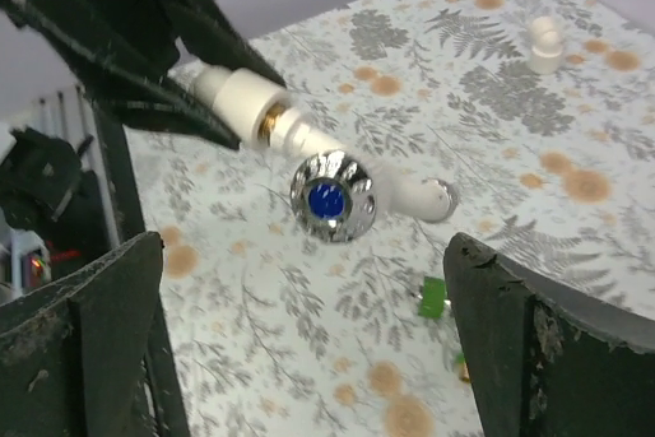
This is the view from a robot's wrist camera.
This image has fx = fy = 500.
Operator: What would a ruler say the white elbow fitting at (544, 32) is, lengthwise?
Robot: 71 millimeters.
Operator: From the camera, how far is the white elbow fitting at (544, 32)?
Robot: 619 millimeters.
